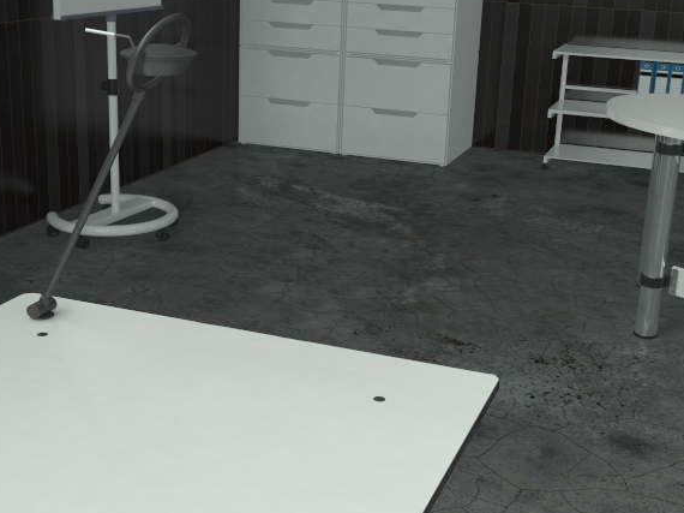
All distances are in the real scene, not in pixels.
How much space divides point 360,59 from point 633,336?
110 inches

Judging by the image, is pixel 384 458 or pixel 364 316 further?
pixel 364 316

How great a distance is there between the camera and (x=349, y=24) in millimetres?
5867

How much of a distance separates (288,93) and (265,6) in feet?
1.68

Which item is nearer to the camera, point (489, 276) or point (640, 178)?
point (489, 276)

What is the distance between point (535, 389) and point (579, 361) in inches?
11.1

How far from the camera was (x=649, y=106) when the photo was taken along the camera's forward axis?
144 inches

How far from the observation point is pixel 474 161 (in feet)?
19.9

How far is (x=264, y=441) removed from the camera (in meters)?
1.48

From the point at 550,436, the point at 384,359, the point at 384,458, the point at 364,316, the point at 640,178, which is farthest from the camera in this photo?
the point at 640,178

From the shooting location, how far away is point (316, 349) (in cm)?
178

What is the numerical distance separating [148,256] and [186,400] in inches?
108

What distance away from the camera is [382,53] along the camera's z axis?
5.85 metres

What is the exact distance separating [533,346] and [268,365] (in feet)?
6.42

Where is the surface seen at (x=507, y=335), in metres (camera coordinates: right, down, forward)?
(0.55, 0.26, 3.60)

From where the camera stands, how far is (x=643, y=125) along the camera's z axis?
3.37 meters

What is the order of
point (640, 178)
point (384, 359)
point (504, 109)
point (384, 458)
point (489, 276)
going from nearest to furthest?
point (384, 458) < point (384, 359) < point (489, 276) < point (640, 178) < point (504, 109)

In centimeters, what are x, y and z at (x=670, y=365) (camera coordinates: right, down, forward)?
(104, 34, 341)

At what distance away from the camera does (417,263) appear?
14.1 ft

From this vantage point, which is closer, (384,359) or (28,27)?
(384,359)

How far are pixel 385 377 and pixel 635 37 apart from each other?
186 inches

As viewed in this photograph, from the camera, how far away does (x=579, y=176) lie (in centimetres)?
582

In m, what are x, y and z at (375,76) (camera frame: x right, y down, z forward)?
(0.18, -1.01, 5.91)
